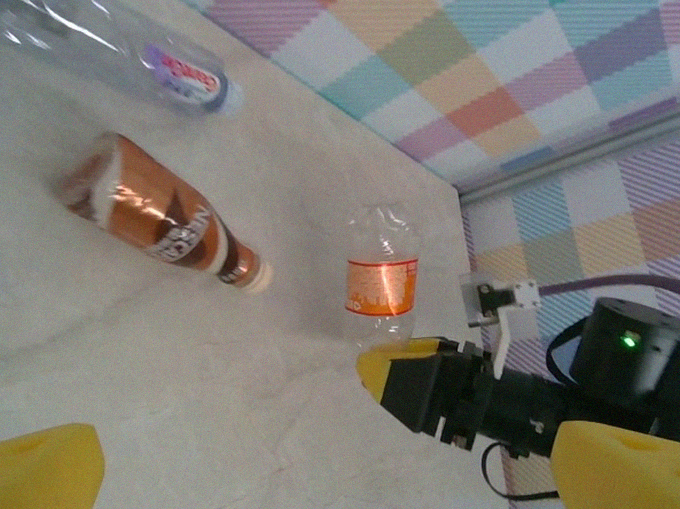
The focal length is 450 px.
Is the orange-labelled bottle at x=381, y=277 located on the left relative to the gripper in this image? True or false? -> False
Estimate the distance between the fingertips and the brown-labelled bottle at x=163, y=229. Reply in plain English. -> Approximately 21.8cm.
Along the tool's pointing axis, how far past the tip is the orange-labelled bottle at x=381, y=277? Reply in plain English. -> Estimated 24.1cm.
